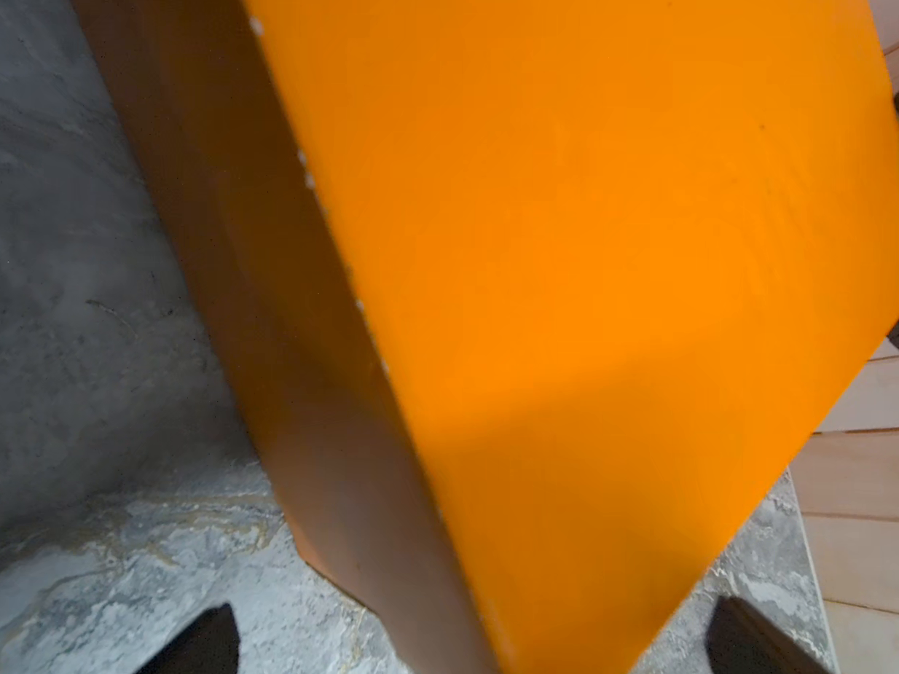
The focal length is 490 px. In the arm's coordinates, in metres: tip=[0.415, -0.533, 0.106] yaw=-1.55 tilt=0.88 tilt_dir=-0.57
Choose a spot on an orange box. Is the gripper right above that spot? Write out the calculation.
Orange box: at (567, 267)
Where the gripper would land: (475, 622)
Gap right in the image ≈ -0.007 m, ignoring height (the point only appears right of the landing spot because of the viewpoint)
Gap up in the image ≈ 0.055 m
Image right, in the arm's axes = (cos(yaw), sin(yaw)) = (cos(-1.55), sin(-1.55)) = (0.021, -1.000)
Image up, in the arm's axes = (-sin(yaw), cos(yaw)) = (1.000, 0.021)
Move = gap right * image right + gap up * image up = -0.007 * (0.021, -1.000) + 0.055 * (1.000, 0.021) = (0.055, 0.008) m
Goal = tip + move = (0.415, -0.533) + (0.055, 0.008) = (0.470, -0.525) m
Distance to move = sqrt(0.055^2 + 0.008^2) = 0.056 m
Lined up (within 0.02 m)? 0.056 >= 0.02, so no
